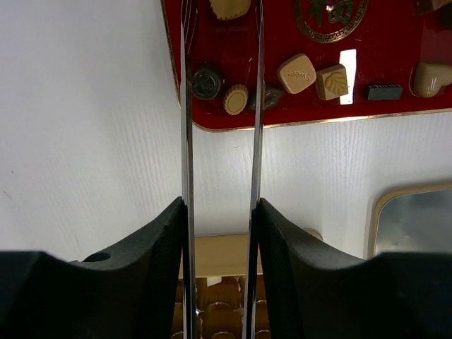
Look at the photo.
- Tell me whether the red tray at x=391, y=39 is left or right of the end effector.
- right
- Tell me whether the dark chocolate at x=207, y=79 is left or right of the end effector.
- left
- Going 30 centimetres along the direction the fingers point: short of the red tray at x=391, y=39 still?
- no
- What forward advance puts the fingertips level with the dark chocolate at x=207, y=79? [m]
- roughly 0.108 metres
